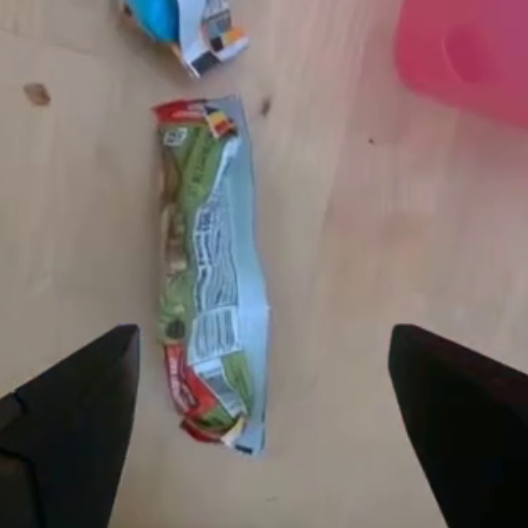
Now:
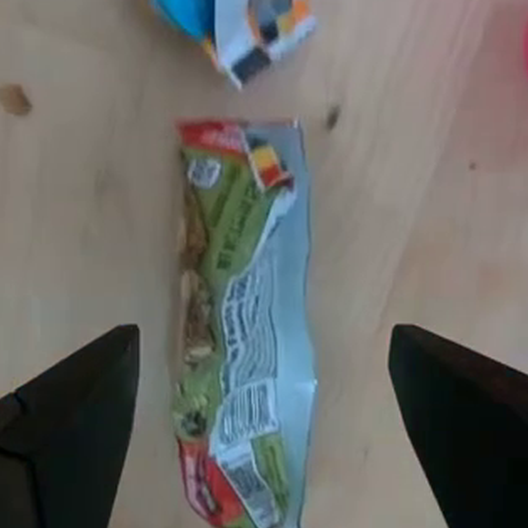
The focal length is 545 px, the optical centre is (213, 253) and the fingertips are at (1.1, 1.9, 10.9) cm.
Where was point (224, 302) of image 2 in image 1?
[195, 231]
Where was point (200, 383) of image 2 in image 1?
[178, 293]
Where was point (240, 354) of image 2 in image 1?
[208, 275]
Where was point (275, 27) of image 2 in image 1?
[221, 41]
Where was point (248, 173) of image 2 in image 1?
[207, 129]
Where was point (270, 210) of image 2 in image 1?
[223, 151]
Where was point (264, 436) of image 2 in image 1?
[230, 354]
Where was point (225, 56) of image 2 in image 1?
[187, 55]
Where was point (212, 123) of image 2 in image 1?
[179, 103]
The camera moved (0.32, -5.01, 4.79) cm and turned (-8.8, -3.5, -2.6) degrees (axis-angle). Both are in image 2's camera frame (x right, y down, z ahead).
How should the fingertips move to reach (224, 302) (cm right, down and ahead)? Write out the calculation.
Same point in image 1: (195, 231)
Lens distortion: small
Corrected for the turn = (195, 231) rotated by (8.8, 3.5, 2.6) degrees = (231, 146)
Shift in y = 146 - 302 = -156 px
Pixels from centre = 146 - 253 = -107 px
Depth = (focal length * move down - pixels from centre * move ahead) / shift = (545 * (-5.01) - (-107) * 4.79) / (-156) = (-2730.45 - (-512.53)) / (-156) = -2217.92 / (-156) = 14.2 cm
Right of the camera = (x - centre x) * depth / focal length = (224 - 213) * 14.2 / 545 = 0.3 cm
Down from the camera = (y - centre y) * depth / focal length = (302 - 253) * 14.2 / 545 = 1.3 cm
Offset = (right, down, depth) - fingertips = (0.3, 1.3, 14.2) - (1.1, 1.9, 10.9) = (-0.8, -0.6, 3.3) cm
Would closing now pinch that exact spot? no
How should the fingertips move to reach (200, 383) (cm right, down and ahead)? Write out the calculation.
Same point in image 1: (178, 293)
Lens distortion: small
Corrected for the turn = (178, 293) rotated by (8.8, 3.5, 2.6) degrees = (212, 208)
Shift in y = 208 - 383 = -175 px
Pixels from centre = 208 - 253 = -45 px
Depth = (focal length * move down - pixels from centre * move ahead) / shift = (545 * (-5.01) - (-45) * 4.79) / (-175) = (-2730.45 - (-215.55)) / (-175) = -2514.9 / (-175) = 14.4 cm
Right of the camera = (x - centre x) * depth / focal length = (200 - 213) * 14.4 / 545 = -0.3 cm
Down from the camera = (y - centre y) * depth / focal length = (383 - 253) * 14.4 / 545 = 3.4 cm
Offset = (right, down, depth) - fingertips = (-0.3, 3.4, 14.4) - (1.1, 1.9, 10.9) = (-1.4, 1.5, 3.5) cm
Would closing now pinch that exact spot? no
